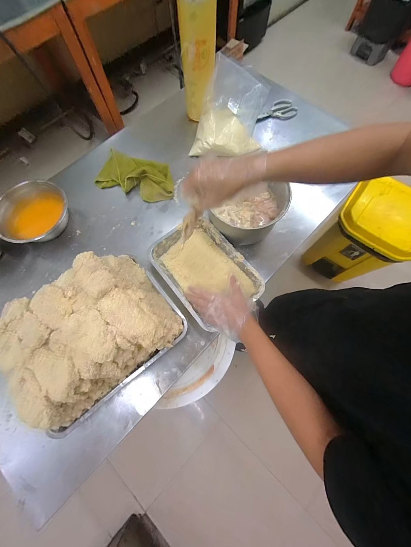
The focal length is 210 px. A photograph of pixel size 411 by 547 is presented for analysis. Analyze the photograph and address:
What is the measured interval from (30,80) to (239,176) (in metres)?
2.001

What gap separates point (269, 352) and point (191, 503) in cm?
135.8

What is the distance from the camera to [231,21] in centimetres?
188.8

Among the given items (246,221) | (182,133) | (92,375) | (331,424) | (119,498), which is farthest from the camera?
(119,498)

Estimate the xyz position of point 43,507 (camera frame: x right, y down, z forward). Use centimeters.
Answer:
(-36.5, 52.9, 47.3)

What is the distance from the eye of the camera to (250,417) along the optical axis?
1295 mm

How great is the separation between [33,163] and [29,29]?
0.971 meters

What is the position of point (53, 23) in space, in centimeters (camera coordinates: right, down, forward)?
(-88.1, -145.2, 121.7)

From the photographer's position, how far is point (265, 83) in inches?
31.89

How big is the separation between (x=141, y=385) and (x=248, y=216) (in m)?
0.560

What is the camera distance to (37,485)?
1.575 ft

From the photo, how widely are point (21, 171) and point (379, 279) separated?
290.5cm

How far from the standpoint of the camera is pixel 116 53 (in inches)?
70.91

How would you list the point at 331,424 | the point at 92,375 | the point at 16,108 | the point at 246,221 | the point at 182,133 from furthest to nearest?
the point at 16,108, the point at 182,133, the point at 246,221, the point at 92,375, the point at 331,424

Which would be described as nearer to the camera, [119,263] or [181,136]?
[119,263]

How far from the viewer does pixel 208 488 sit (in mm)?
1237

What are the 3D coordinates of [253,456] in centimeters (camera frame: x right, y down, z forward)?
(28.1, 106.9, 122.5)

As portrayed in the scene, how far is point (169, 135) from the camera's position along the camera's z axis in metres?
0.862

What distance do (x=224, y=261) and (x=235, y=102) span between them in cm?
60.1

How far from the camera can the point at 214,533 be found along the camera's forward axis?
3.778 ft

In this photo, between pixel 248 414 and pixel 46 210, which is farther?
pixel 248 414

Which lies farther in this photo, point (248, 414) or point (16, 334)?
point (248, 414)

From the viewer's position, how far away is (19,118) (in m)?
1.588
